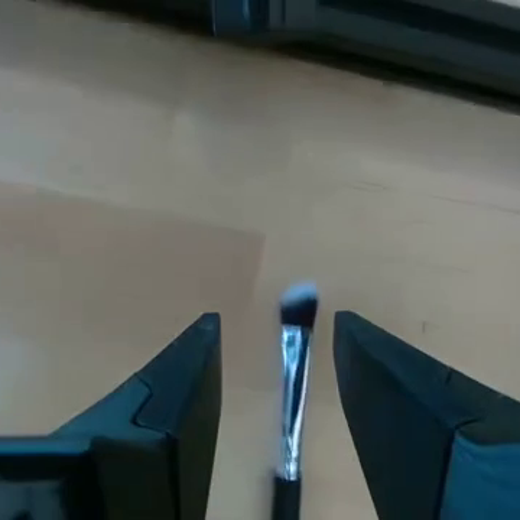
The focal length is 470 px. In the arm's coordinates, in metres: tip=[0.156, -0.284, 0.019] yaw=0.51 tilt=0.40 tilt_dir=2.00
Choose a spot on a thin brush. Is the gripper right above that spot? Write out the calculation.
Thin brush: at (291, 389)
Going straight down, the gripper lands at: (272, 322)
Error right in the image ≈ 0.006 m
Error up in the image ≈ -0.020 m
Image right, in the arm's axes = (cos(yaw), sin(yaw)) = (cos(0.51), sin(0.51)) = (0.873, 0.488)
Image up, in the arm's axes = (-sin(yaw), cos(yaw)) = (-0.488, 0.873)
Move = error right * image right + error up * image up = 0.006 * (0.873, 0.488) + (-0.020) * (-0.488, 0.873) = (0.015, -0.015) m
Target = tip + move = (0.156, -0.284) + (0.015, -0.015) = (0.171, -0.299) m
Length of the move = sqrt(0.015^2 + (-0.015)^2) = 0.021 m
Lined up (within 0.02 m)? 0.021 >= 0.02, so no
